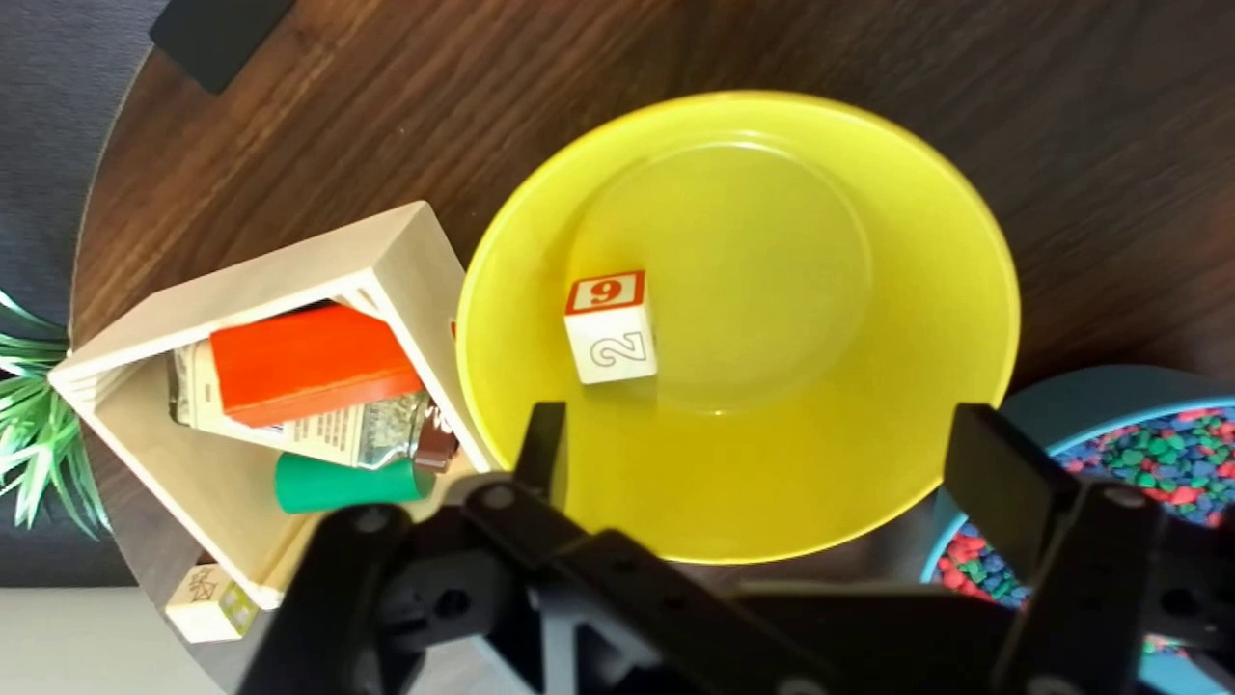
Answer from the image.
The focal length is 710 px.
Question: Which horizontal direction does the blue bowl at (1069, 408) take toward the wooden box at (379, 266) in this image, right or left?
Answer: left

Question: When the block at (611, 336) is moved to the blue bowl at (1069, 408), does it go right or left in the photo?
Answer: right

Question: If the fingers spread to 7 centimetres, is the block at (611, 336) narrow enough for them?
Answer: yes

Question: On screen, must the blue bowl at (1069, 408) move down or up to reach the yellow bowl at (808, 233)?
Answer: up

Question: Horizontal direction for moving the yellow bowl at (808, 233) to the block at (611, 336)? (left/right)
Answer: left

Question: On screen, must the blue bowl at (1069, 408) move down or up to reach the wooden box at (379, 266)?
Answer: up

